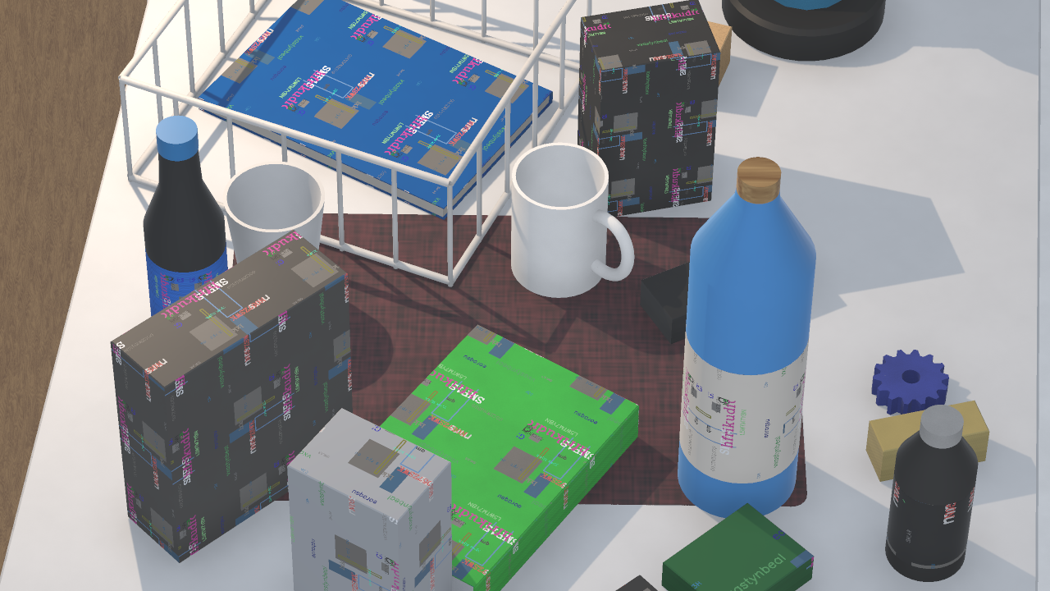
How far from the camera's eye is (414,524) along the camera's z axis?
2576mm

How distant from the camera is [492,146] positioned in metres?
3.019

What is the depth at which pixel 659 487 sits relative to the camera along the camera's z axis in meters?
2.784

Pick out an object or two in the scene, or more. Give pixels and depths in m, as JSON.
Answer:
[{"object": "mug", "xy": [563, 222], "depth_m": 2.860}, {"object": "gear", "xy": [909, 382], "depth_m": 2.857}]

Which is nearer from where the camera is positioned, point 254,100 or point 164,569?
point 164,569

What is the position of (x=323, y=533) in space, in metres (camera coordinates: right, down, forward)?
(-0.140, 0.165, 2.610)

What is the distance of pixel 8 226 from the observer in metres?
3.039

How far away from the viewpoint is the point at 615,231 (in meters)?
2.860

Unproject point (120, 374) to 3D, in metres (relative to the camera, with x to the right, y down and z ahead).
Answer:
(-0.283, 0.056, 2.639)

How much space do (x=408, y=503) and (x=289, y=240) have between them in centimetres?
24.3

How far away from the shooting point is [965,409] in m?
2.795

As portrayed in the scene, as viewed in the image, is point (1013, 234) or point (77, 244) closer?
point (1013, 234)

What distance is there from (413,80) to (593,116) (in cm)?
21.0

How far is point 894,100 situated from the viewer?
3.081 metres

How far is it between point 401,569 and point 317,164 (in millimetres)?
529

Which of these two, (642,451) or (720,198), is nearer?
(642,451)

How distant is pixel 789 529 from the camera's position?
9.044ft

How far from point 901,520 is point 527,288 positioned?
392mm
